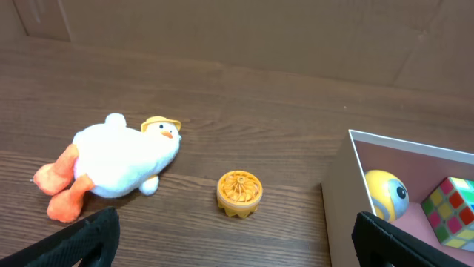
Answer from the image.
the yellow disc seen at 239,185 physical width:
48 millimeters
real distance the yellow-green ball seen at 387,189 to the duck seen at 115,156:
282 millimeters
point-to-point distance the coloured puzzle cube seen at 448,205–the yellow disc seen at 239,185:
238 millimeters
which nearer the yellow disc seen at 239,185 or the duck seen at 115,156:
The duck
